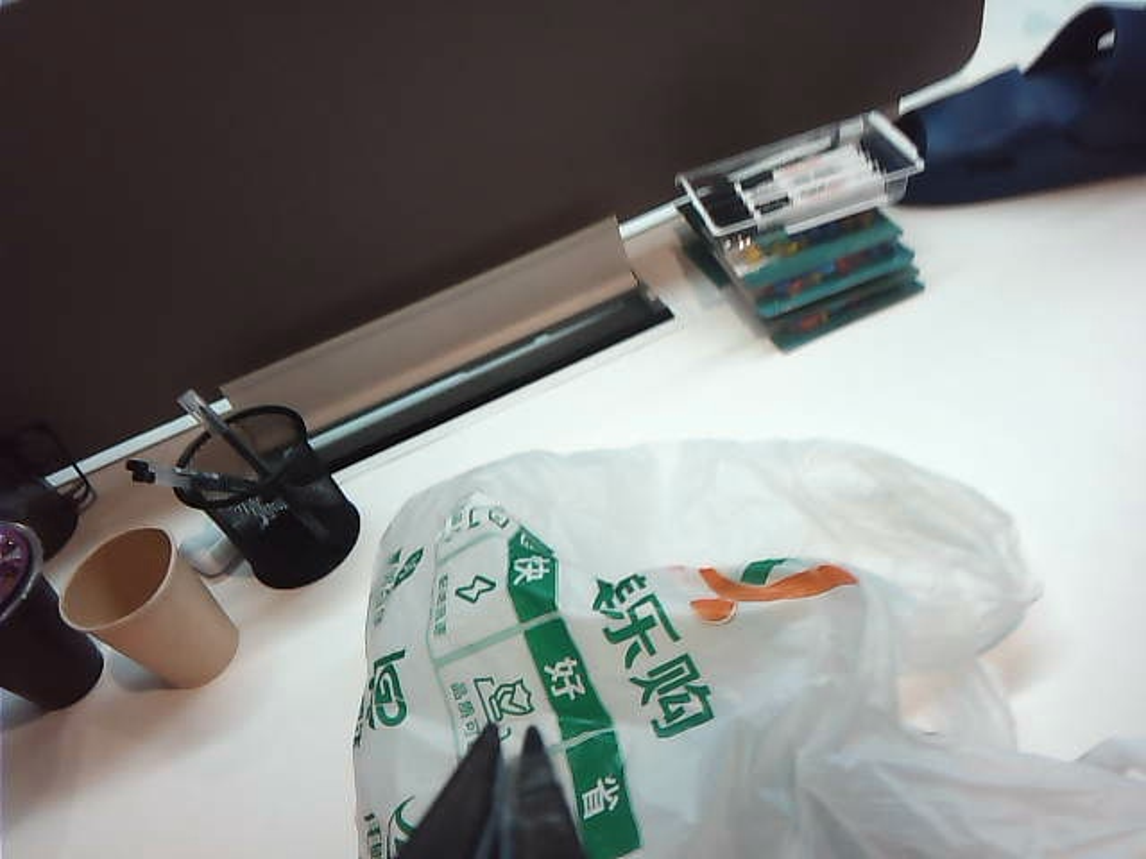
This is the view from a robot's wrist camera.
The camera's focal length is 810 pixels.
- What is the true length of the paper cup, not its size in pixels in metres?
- 0.111m.
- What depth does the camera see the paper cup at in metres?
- 0.478m.
